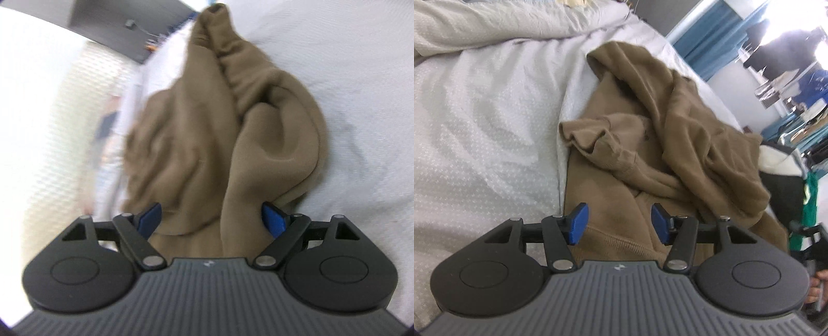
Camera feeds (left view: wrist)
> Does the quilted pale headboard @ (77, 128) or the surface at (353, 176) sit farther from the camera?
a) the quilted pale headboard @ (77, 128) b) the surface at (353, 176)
a) the quilted pale headboard @ (77, 128)
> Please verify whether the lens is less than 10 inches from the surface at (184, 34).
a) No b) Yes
a) No
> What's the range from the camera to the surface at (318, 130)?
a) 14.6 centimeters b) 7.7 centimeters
a) 14.6 centimeters
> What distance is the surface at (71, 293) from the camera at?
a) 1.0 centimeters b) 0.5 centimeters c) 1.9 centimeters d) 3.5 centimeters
d) 3.5 centimeters
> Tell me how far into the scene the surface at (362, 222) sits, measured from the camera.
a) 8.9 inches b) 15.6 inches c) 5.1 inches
c) 5.1 inches
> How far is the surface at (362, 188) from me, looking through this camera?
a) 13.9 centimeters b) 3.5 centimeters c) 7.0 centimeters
a) 13.9 centimeters
